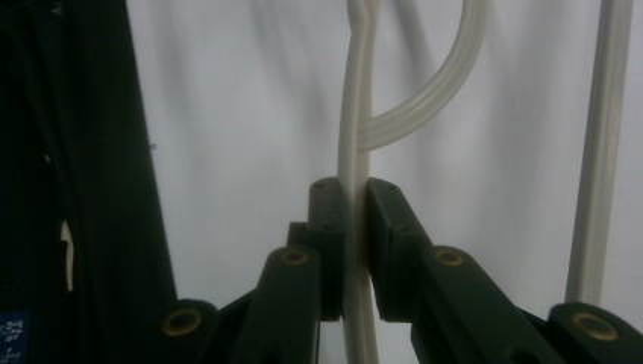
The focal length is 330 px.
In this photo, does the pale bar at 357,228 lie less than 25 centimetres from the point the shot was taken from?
Yes.

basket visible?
No.

